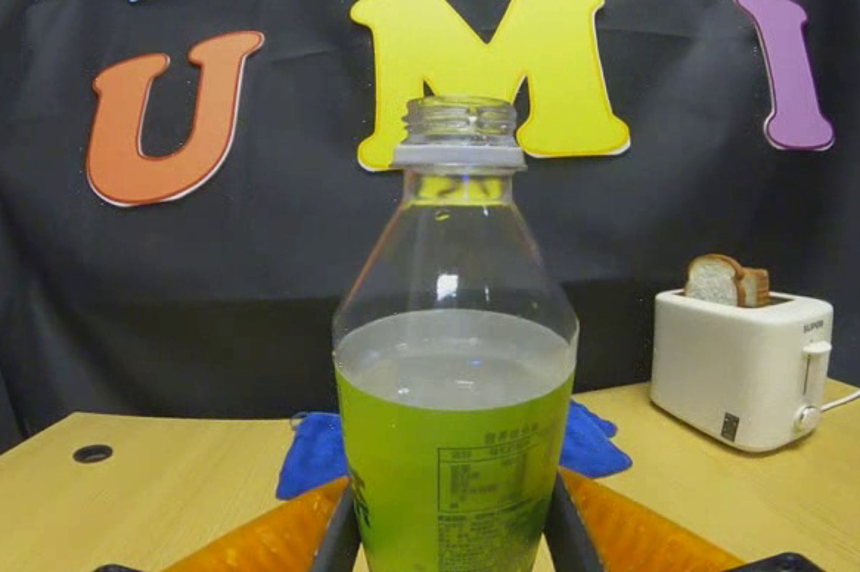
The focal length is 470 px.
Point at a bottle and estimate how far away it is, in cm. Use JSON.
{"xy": [455, 319], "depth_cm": 9.6}
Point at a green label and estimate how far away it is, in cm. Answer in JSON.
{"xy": [449, 466], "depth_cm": 9.3}
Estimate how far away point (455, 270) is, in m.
0.099
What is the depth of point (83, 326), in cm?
51.6
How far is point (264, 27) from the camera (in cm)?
50.9
